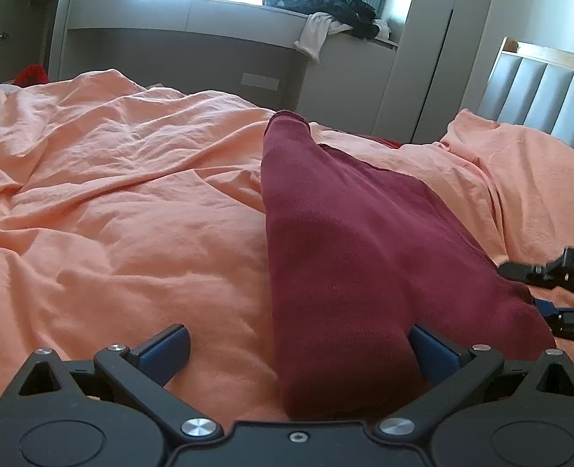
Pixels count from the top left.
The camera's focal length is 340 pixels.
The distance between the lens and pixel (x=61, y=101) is 50.9 cm.
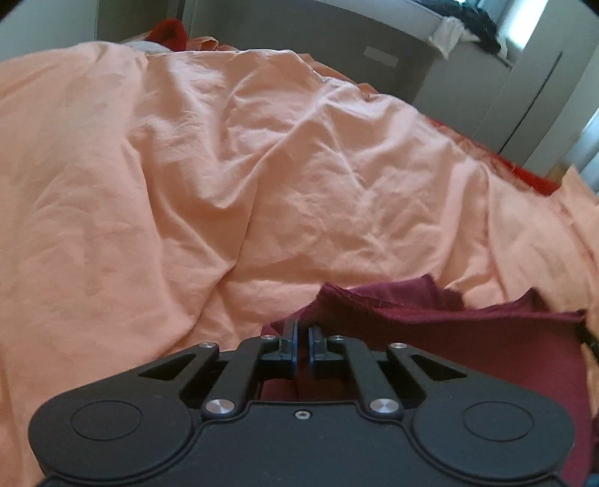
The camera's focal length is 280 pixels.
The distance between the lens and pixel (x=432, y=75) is 121.0 cm.
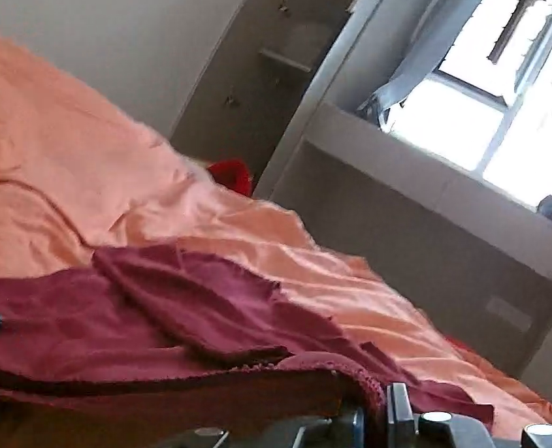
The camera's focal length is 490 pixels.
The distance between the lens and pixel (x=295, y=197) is 242.6 cm.
